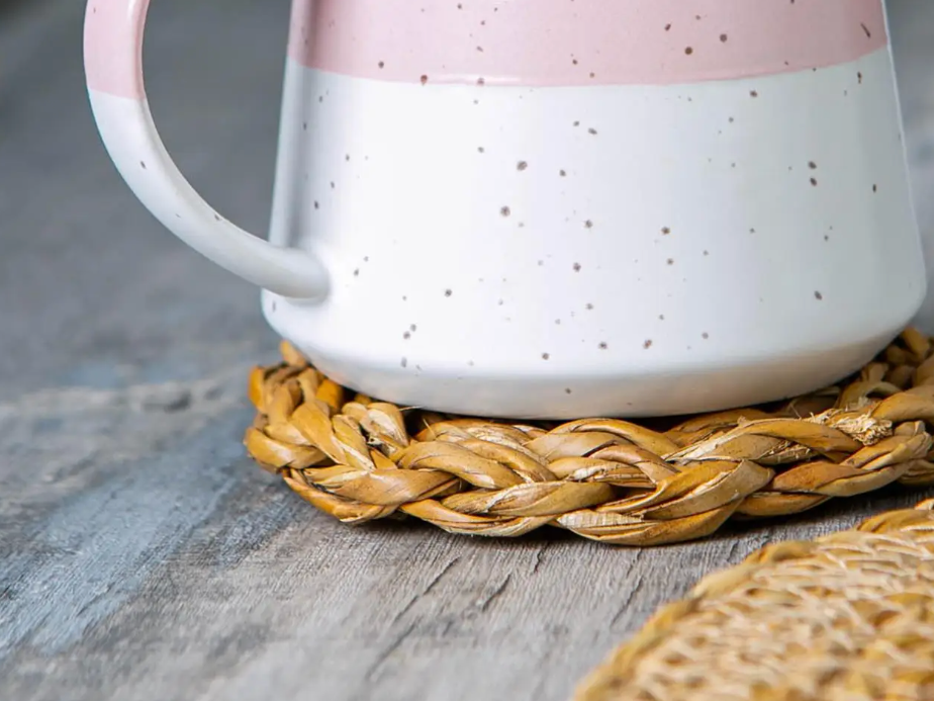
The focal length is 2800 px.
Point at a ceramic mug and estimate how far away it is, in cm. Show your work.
Position in the image: (558, 93)
Endpoints: (91, 19), (899, 146)
Span in the image = √((899 − 91)² + (146 − 19)²) = 818 px
Actual span ≈ 12.1 cm
Distance = focal length × actual span ÷ span in the image = 2800 × 12.1 ÷ 818 = 41.4 cm
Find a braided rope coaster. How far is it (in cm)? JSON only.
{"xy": [625, 456], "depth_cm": 41.2}
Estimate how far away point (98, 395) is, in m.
0.492
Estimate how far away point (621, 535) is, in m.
0.410
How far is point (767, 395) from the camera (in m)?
0.426
